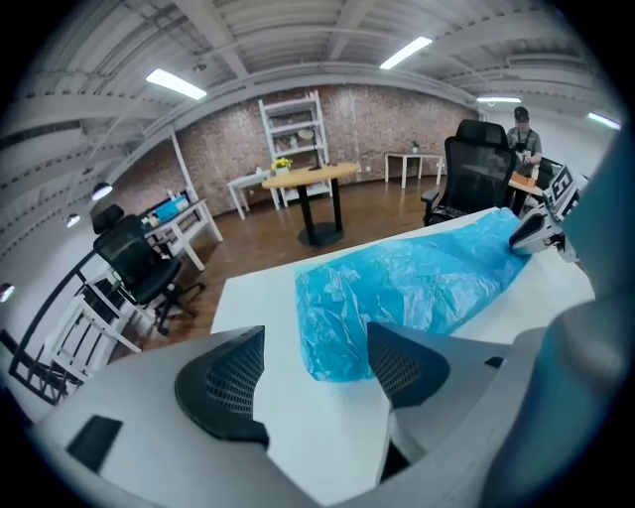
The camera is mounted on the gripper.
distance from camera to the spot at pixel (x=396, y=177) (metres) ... 3.492
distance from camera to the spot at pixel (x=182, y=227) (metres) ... 2.757
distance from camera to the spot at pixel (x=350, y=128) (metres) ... 2.739
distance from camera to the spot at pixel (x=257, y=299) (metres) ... 0.214
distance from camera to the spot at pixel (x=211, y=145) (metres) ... 2.493
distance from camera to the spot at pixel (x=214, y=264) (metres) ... 1.750
